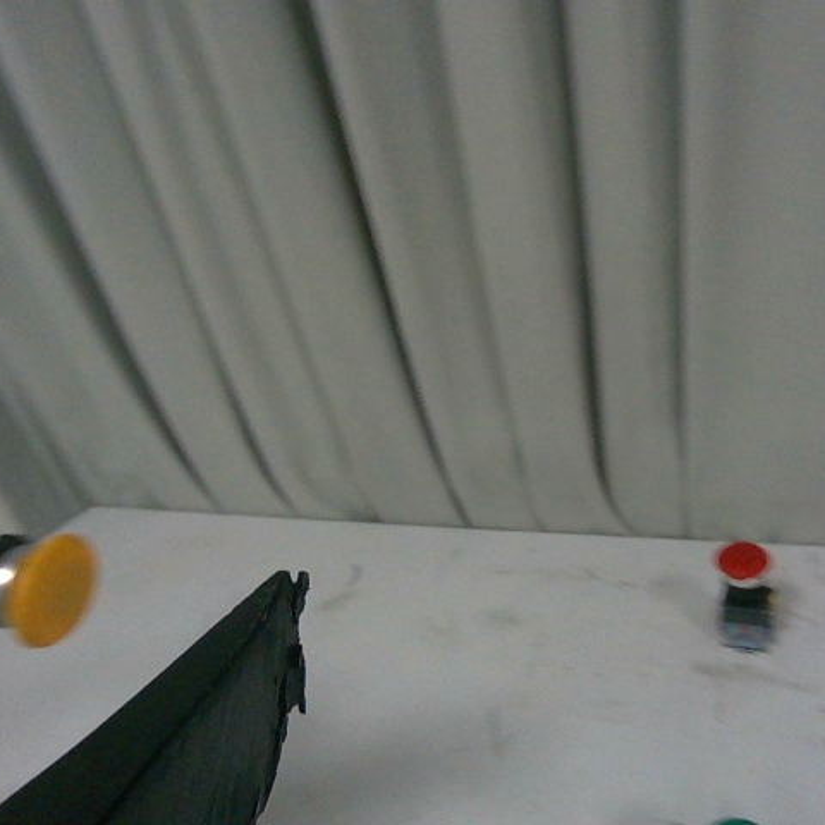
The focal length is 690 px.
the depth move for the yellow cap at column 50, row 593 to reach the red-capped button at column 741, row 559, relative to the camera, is farther
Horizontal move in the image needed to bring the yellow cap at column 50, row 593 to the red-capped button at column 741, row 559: right.
